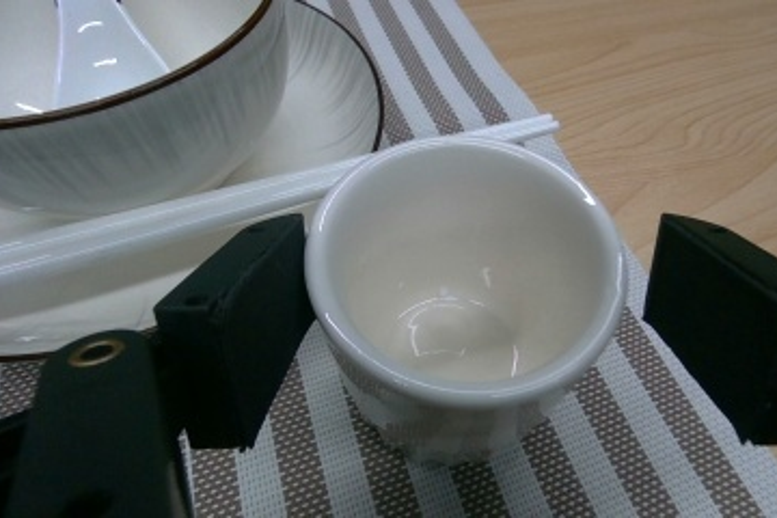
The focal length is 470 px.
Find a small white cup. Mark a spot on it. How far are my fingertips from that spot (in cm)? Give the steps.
Where the fingertips would meet: pixel (472, 238), depth ≈ 10.8 cm
Small white cup: pixel (465, 285), depth ≈ 14.0 cm
Ahead = object depth - fingertip depth = 14.0 - 10.8 = 3.2 cm
Right of the fingertips ≈ -0.1 cm
Down from the fingertips ≈ 1.3 cm
Total distance = √(ahead² + right² + down²) = √(3.2² + (-0.1)² + 1.3²) = 3.5 cm
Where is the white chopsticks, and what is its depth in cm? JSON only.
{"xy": [210, 212], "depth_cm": 13.3}
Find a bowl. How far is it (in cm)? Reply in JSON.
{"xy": [134, 119], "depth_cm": 10.7}
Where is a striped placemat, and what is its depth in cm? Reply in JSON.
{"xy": [598, 454], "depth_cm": 13.9}
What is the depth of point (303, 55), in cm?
21.0
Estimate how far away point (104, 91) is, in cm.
15.4
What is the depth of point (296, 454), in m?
0.135
